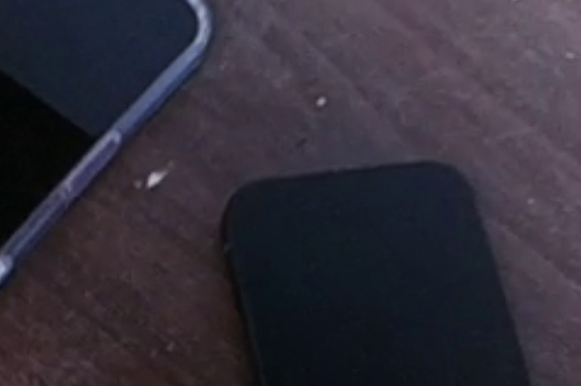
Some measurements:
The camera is 19.4 centimetres above the table.
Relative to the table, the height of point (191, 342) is 0.0 centimetres.
